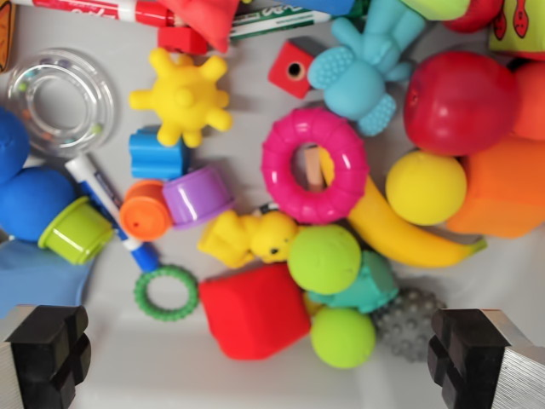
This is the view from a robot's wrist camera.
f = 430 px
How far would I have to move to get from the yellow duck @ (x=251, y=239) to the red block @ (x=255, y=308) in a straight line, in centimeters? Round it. Estimated: 7 centimeters.
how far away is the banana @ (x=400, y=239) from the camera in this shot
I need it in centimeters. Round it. I'd estimate 36 centimeters.
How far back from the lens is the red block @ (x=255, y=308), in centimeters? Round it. Estimated at 39 centimeters.
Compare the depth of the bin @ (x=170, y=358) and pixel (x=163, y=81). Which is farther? The bin @ (x=170, y=358) is the more distant one.
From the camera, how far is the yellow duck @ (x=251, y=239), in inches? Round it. About 15 inches from the camera.
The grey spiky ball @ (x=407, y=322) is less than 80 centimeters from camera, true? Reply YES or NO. YES.
